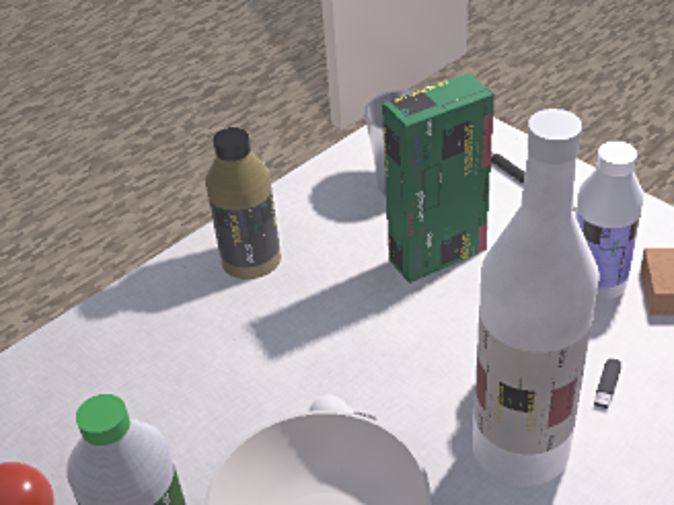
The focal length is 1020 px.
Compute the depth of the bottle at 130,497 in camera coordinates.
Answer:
635 mm from the camera.
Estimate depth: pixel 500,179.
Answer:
It's roughly 1026 mm from the lens.
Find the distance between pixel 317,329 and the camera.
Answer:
I'd estimate 887 mm.
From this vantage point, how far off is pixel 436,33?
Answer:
It's about 2466 mm away.
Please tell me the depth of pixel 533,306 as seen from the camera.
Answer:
627 mm from the camera.
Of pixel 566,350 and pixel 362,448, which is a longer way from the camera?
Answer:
Pixel 362,448.
